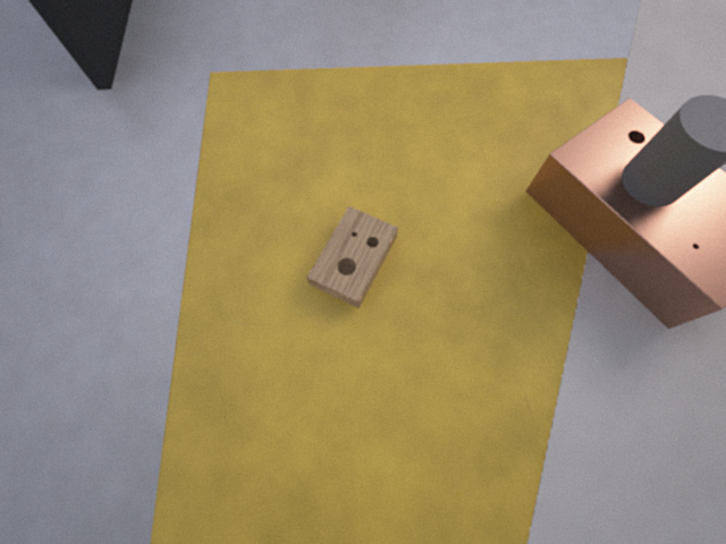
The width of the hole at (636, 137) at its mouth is 12 mm.
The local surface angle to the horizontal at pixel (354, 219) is 0°.
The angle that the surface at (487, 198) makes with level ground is 0°.
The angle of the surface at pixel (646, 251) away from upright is 0°.
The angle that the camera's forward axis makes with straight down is 22°.
